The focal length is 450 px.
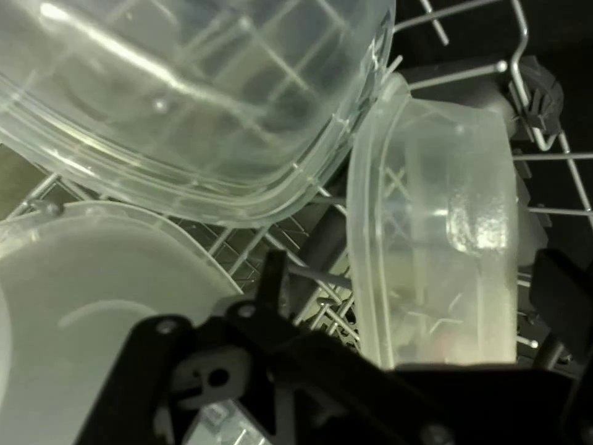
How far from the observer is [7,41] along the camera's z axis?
134 mm

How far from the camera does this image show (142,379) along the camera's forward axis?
0.301ft

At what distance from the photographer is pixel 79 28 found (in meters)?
0.137

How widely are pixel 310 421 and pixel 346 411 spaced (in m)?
0.027

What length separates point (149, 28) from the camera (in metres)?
0.145

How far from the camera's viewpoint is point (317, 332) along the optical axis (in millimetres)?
98

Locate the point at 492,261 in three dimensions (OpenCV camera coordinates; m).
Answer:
(0.075, 0.015, 0.168)

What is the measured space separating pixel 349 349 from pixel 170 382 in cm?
3.8

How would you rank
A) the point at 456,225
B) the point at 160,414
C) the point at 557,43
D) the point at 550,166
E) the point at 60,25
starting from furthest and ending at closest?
the point at 550,166 > the point at 557,43 > the point at 456,225 > the point at 60,25 > the point at 160,414

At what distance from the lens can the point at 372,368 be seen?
0.284 ft

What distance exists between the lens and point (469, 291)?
0.170m

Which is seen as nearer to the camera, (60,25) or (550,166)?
(60,25)

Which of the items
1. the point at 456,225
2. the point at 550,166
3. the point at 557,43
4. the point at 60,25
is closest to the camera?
the point at 60,25

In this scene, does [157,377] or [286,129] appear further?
[286,129]

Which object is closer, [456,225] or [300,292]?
[456,225]

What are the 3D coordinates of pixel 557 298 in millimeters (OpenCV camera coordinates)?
(83, 24, 138)

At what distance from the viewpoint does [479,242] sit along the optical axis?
168 mm

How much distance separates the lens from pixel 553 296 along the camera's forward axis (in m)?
0.141

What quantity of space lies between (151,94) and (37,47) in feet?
0.107

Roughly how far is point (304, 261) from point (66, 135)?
142 mm

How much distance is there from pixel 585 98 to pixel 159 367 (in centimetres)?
26.0

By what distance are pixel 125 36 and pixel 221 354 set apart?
3.92 inches

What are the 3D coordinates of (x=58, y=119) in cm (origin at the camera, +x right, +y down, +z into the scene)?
(-7.5, -3.2, 14.9)
